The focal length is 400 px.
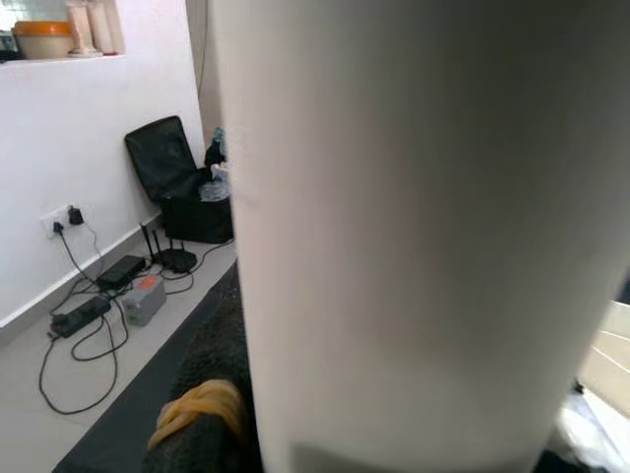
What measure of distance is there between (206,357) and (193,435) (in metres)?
0.013

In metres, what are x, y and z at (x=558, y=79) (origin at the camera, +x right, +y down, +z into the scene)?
(0.028, -0.017, 0.046)

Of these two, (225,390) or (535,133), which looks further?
(225,390)

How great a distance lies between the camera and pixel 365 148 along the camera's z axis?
1.96 inches

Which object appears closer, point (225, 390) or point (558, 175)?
point (558, 175)

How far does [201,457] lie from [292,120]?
5.4 cm

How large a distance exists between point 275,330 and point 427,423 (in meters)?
0.029

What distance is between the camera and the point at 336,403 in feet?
0.208

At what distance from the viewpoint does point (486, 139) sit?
47 millimetres

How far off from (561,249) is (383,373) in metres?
0.031

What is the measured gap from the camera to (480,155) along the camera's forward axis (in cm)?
4.7

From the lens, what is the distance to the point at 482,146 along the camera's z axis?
4.7 cm

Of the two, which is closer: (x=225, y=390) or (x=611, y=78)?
(x=611, y=78)

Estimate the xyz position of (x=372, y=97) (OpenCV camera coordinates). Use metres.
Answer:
(0.007, -0.016, 0.048)

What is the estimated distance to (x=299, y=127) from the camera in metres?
0.053

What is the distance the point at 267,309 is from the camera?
0.064 meters

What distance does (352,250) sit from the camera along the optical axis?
5.4 centimetres

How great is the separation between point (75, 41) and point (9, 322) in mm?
945

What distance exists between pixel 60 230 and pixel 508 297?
150.7 cm

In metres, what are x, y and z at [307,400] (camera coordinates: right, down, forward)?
(-0.001, 0.028, 0.064)

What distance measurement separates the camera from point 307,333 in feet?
0.200
